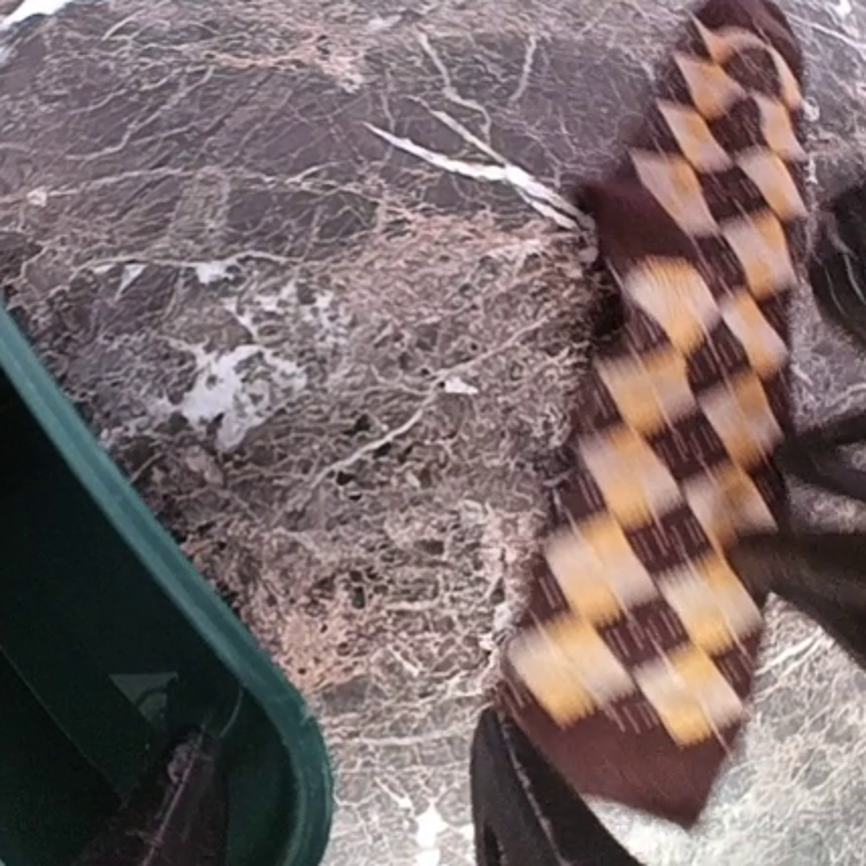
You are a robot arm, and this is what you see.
Of the right or left border of the picture, which does the brown-and-black diamond-checkered sock located at (x=632, y=646) sit away from?
left

Would a gripper nudging the brown-and-black diamond-checkered sock located at (x=632, y=646) straight to the image's vertical midline push it right or left?
left

